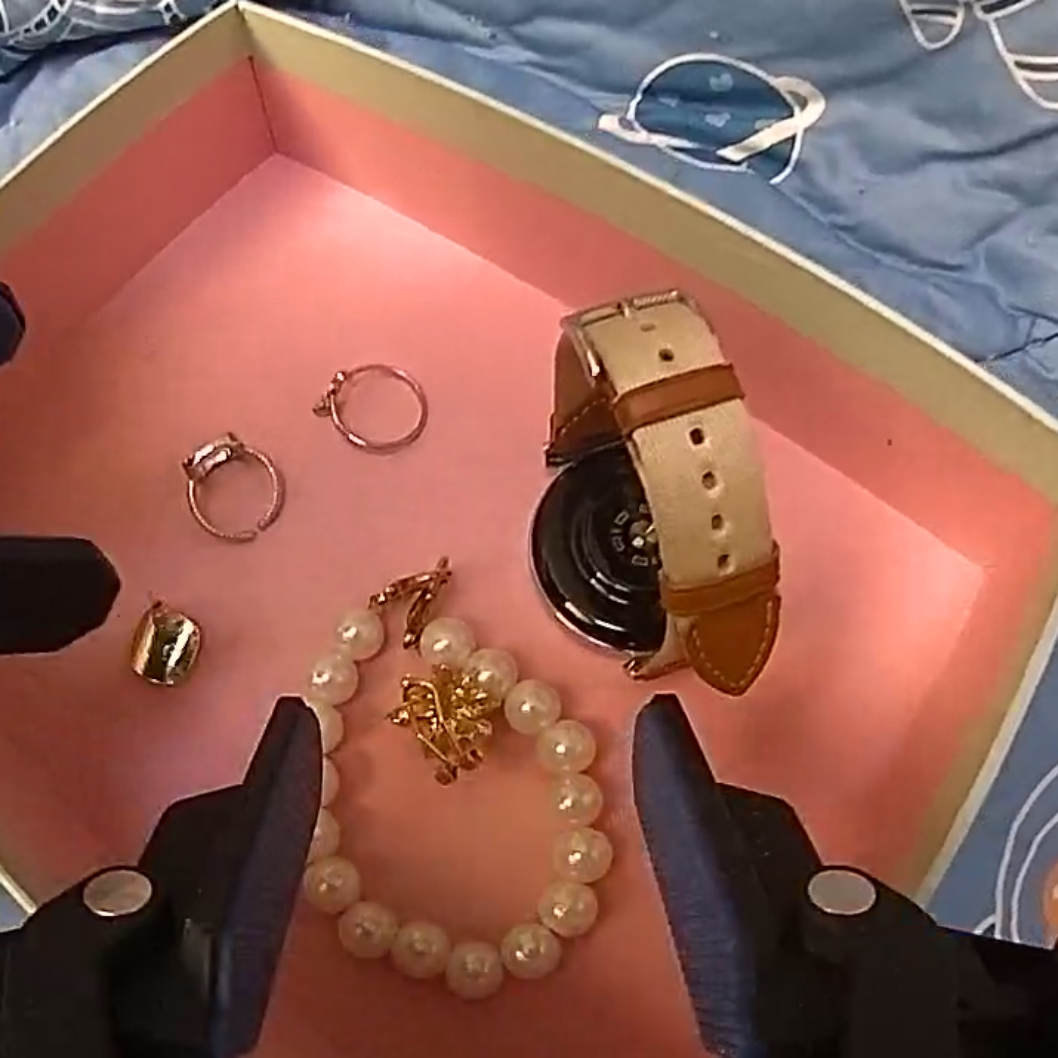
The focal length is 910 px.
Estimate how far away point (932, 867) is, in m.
0.097
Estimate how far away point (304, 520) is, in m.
0.175
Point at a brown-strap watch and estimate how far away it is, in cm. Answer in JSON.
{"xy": [642, 379], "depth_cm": 11.8}
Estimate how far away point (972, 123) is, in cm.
17.4
